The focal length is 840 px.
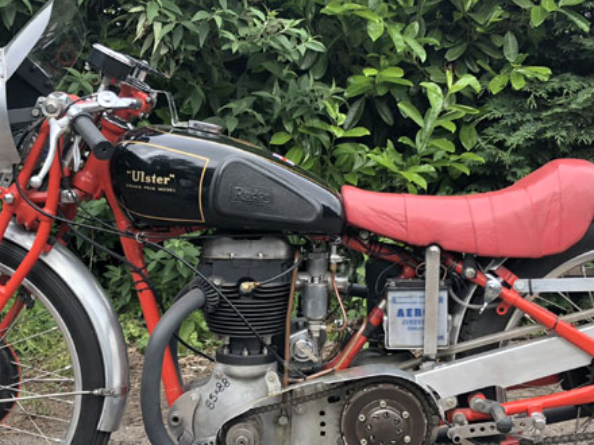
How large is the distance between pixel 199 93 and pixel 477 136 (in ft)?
4.83

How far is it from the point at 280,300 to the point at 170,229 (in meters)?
0.41

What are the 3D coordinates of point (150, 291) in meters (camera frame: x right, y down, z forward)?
(-0.48, 0.23, 2.76)

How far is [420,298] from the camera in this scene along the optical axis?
2.52m

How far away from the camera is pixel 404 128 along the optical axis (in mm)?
4741

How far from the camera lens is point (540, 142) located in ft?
14.9

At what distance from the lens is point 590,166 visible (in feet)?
8.17

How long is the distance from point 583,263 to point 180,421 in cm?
135

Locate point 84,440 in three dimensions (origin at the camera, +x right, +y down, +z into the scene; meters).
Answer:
(-0.66, 0.68, 2.58)

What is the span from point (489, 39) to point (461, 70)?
0.24m

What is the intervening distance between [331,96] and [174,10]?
2.89 ft

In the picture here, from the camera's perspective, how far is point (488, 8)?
14.5ft

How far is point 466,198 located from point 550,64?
261cm

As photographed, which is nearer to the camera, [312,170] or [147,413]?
[147,413]

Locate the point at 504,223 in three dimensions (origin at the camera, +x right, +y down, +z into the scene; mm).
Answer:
(604, 3, 2443)

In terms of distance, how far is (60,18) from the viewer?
2.70 meters

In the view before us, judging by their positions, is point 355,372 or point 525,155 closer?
point 355,372

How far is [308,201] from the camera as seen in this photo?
2.45 meters

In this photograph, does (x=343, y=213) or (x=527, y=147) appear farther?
(x=527, y=147)

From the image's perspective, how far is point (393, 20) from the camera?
443cm

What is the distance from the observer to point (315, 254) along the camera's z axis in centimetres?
260
